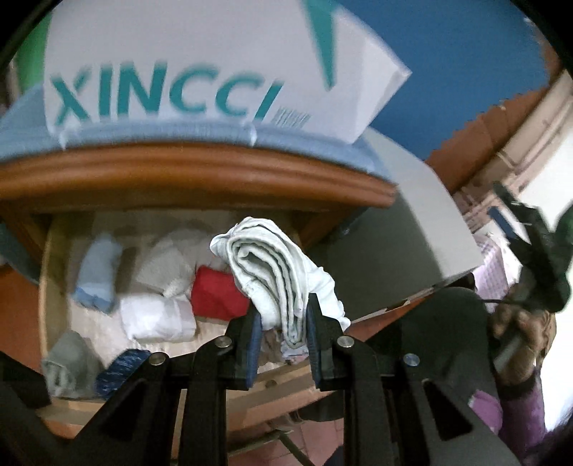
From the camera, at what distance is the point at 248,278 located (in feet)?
0.38

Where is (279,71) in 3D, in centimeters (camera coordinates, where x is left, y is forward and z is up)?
(0.4, 11.2, 11.3)

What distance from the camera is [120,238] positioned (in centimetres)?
27.1

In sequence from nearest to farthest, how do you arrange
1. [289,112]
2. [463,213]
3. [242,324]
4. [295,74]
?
[242,324] < [295,74] < [289,112] < [463,213]

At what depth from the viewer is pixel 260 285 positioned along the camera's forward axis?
0.12m

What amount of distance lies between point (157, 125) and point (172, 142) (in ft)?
0.06

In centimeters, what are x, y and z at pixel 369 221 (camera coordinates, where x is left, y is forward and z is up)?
(-16.0, 39.8, 4.1)

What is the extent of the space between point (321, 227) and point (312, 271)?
0.642 ft

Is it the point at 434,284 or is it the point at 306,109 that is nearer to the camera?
the point at 306,109

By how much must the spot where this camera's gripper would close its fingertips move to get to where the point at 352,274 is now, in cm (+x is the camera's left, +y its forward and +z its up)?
(-13.9, 30.5, -2.9)

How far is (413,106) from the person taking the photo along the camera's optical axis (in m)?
0.52

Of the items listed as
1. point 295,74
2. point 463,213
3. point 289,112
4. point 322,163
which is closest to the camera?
point 295,74

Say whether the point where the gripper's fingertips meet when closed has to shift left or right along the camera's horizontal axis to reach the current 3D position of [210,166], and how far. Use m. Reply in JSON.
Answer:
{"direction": "left", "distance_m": 0.048}

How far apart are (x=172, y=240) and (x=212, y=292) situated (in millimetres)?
111

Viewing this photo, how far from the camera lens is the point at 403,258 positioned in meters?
0.33

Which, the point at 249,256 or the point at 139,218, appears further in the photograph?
the point at 139,218

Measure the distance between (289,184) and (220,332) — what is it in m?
0.23

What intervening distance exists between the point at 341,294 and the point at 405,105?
61.0cm

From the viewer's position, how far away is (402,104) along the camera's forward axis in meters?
0.52

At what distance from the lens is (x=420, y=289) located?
300 millimetres

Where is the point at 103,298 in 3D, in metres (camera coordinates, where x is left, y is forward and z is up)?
(0.221, 0.195, -0.066)

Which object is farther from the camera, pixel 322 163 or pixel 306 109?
pixel 322 163

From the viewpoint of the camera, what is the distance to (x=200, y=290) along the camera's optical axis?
0.26m

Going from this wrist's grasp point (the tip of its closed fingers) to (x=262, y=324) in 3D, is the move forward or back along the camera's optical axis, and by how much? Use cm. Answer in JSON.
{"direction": "back", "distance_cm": 2.2}

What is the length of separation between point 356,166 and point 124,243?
334mm

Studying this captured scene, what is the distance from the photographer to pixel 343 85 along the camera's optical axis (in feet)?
0.45

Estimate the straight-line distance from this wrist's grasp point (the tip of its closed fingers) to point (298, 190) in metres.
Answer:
0.09
